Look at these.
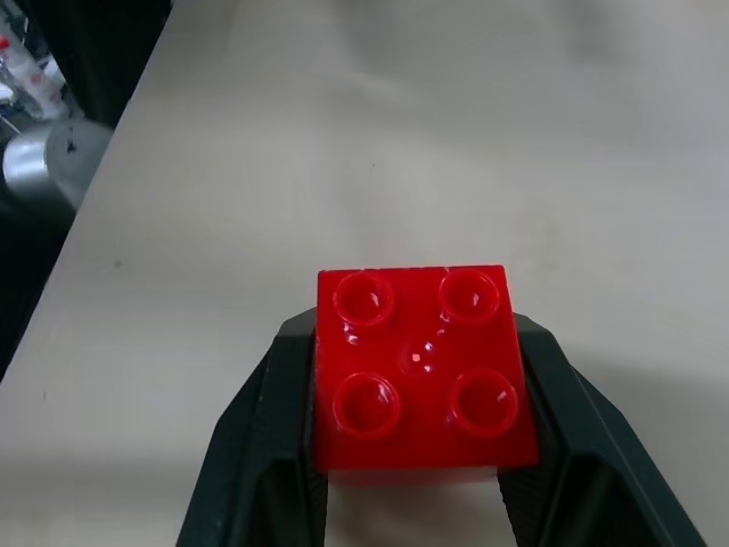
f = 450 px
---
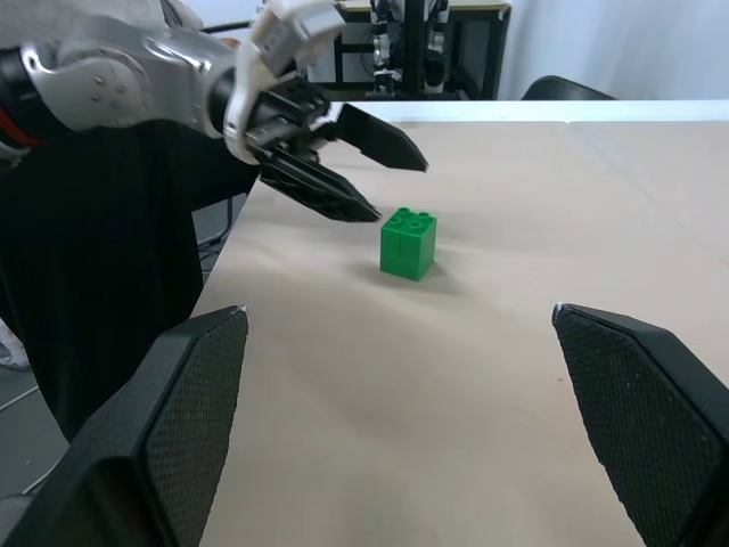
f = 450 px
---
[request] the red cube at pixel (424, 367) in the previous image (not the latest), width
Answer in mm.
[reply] 32
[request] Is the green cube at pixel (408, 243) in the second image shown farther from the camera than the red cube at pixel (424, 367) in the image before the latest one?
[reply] Yes.
